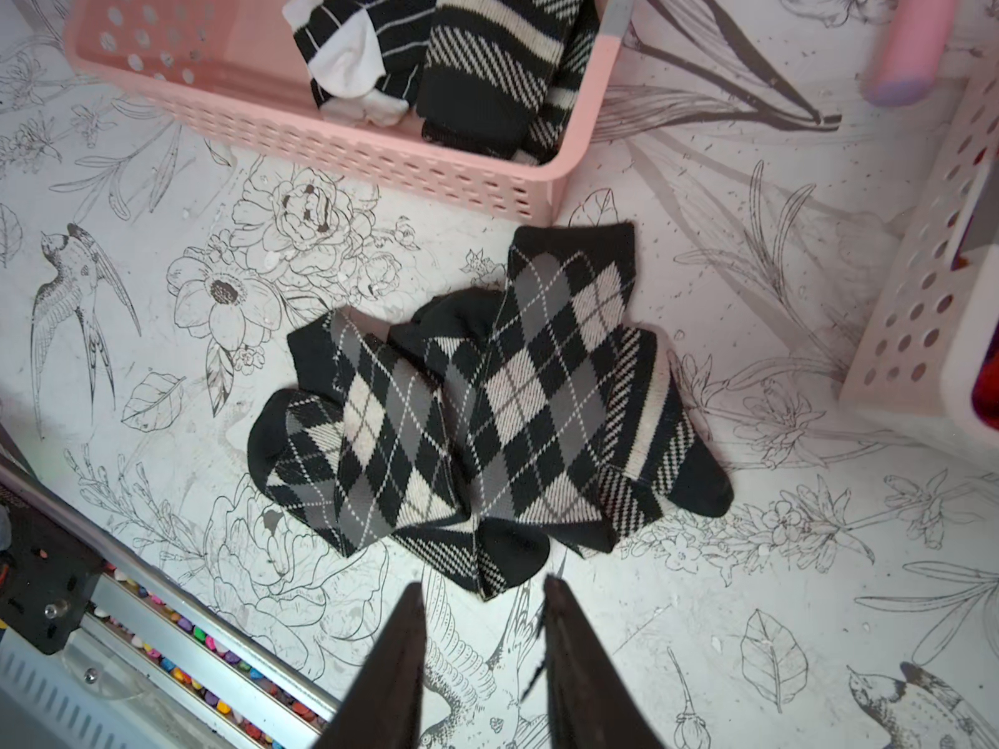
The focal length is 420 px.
Moving the white basket at (921,354) over to the argyle sock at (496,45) requires a horizontal shift in the frame to the left.
As seen in the photo, from the pink basket at (209,58) the gripper is off to the right.
the on-screen vertical direction for getting the white basket at (921,354) to the argyle sock is up
Pushing the pink basket at (209,58) to the white basket at (921,354) moves it, in depth from the camera, closer
best vertical move in the frame to get closer to the pink basket at (209,58): up
